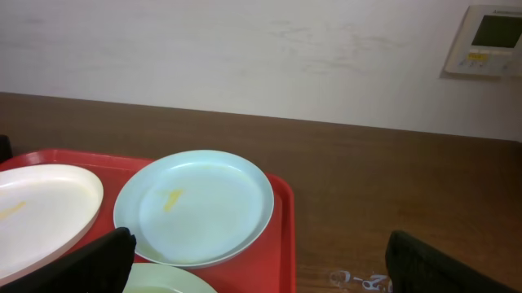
How far is the tray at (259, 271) from where the fingertips are? [centimeters] Roughly is fine.
It measures 20 centimeters.
